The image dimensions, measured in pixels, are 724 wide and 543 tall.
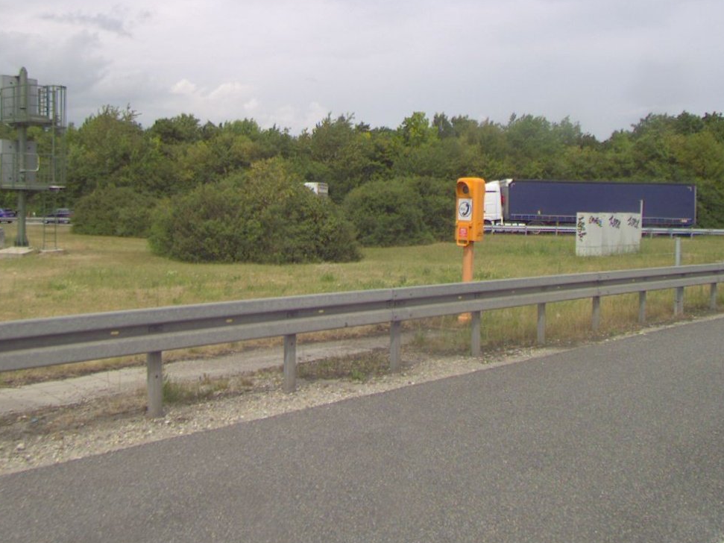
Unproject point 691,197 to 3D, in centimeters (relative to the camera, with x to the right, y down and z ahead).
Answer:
(2357, -529, 5624)

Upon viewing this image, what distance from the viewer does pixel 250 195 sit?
24580 millimetres

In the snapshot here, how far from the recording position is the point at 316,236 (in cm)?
2502

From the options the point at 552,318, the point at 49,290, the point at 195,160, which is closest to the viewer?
the point at 552,318

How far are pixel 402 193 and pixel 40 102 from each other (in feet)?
63.7

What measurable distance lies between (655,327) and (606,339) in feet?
4.64

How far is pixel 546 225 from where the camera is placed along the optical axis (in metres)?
51.5

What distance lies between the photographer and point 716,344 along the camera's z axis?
29.3ft

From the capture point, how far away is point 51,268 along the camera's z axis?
1892 centimetres

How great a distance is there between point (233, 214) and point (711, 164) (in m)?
53.8

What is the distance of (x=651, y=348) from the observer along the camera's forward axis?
856cm

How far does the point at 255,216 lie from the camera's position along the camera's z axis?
24428 mm

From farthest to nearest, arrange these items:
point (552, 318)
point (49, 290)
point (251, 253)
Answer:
point (251, 253) > point (49, 290) > point (552, 318)

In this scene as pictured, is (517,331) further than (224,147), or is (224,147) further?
(224,147)

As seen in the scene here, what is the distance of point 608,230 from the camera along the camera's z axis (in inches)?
1335

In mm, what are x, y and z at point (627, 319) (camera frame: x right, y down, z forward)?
(3677, 624, 10935)

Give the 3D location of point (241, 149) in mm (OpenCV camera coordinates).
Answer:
(-11594, -11245, 69647)

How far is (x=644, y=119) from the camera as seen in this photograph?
226 ft

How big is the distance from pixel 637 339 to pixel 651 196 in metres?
50.4

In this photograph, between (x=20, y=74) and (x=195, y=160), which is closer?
(x=20, y=74)

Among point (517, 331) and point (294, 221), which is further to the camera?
point (294, 221)

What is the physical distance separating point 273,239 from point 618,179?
3848 cm

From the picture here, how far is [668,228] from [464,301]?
47868 mm
